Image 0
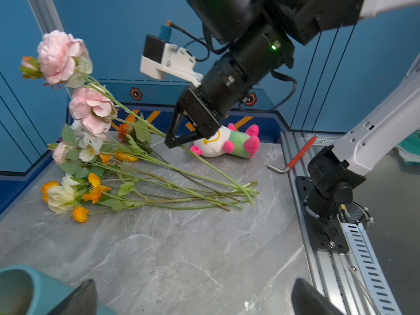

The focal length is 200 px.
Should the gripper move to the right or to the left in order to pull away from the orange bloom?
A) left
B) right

B

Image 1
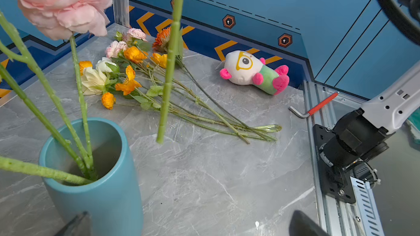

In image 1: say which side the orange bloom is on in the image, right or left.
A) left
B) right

A

